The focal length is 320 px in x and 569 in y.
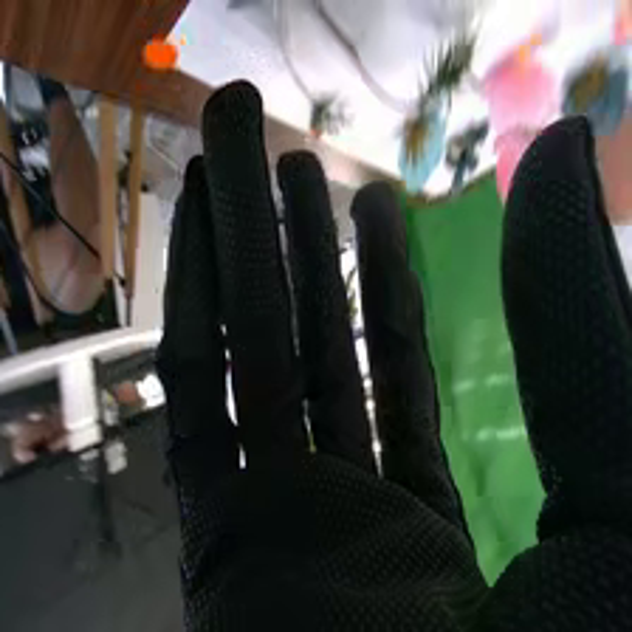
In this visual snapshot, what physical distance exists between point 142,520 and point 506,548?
1.34m

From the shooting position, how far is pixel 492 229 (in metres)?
1.23

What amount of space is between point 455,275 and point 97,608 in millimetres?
1272

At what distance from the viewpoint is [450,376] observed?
1343 mm

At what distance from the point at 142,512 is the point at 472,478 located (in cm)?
124.4

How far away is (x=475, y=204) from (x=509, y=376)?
15.83 inches

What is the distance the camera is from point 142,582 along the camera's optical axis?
26.32 inches

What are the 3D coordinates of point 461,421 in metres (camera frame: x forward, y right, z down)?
(1.342, 0.601, 0.257)

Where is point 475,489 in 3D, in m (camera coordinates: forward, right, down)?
(1.353, 0.667, 0.422)

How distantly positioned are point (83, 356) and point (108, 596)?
0.28 metres

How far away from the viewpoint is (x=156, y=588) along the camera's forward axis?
68.4 cm

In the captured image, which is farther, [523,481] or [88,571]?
[523,481]

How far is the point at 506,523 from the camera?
1296mm

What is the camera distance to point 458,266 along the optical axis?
1.29m

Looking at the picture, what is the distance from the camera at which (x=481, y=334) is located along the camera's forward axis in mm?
1272

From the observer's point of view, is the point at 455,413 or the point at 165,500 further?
the point at 455,413

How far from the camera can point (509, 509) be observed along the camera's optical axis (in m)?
1.29

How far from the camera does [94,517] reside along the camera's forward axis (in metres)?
0.63

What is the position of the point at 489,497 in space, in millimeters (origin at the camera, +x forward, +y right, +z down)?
(1326, 713, 434)

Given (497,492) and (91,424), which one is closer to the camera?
(91,424)

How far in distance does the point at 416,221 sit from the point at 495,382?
1.583ft
